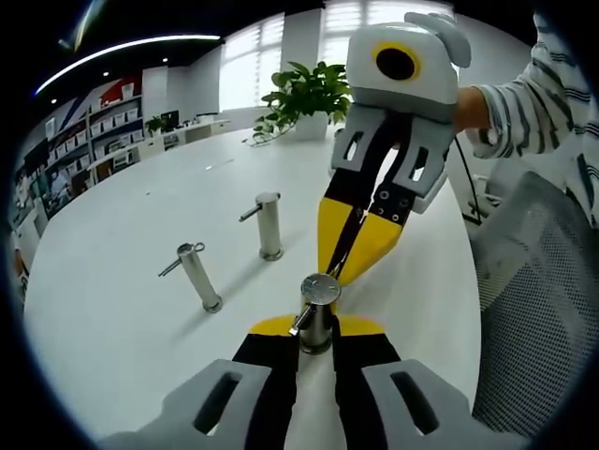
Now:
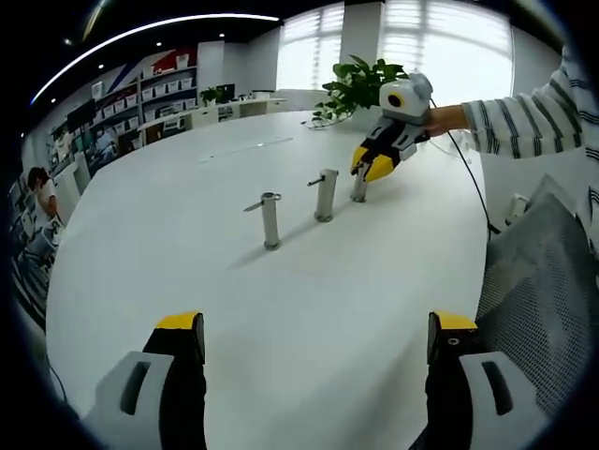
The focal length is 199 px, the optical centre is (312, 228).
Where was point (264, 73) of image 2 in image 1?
[207, 95]
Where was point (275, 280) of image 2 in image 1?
[224, 355]
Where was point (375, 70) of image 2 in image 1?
[316, 74]
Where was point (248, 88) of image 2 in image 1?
[192, 113]
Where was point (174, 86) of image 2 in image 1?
[121, 119]
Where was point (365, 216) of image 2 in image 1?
hidden
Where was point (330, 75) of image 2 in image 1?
[270, 87]
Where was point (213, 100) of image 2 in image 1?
[159, 130]
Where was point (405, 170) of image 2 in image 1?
hidden
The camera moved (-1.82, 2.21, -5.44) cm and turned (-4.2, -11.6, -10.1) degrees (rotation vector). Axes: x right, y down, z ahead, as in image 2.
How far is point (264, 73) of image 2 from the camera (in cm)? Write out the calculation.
Match in image 1: (207, 95)
Lens distortion: too large to triangulate
Estimated depth ≈ 346.8 cm
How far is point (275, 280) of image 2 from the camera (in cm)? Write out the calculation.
Match in image 1: (224, 355)
Lens distortion: too large to triangulate
Estimated depth ≈ 18.3 cm
